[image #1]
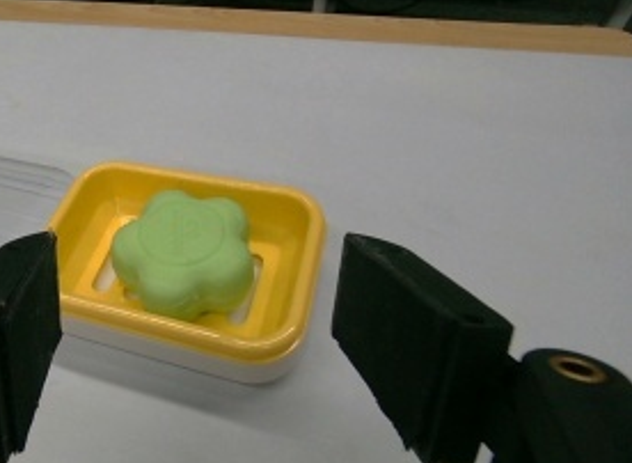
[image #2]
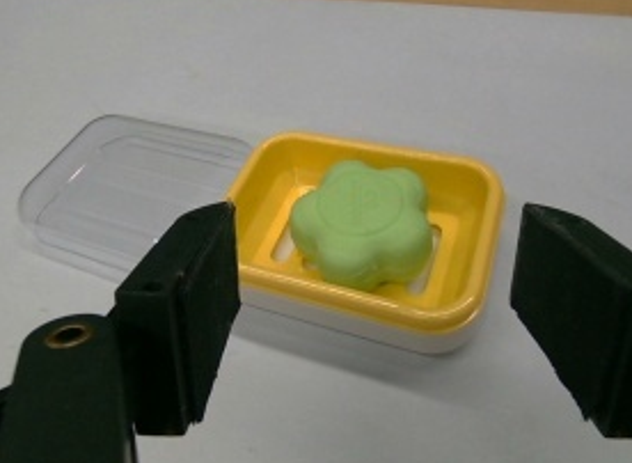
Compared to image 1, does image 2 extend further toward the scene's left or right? left
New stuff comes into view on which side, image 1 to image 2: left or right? left
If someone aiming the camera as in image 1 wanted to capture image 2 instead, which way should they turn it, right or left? left
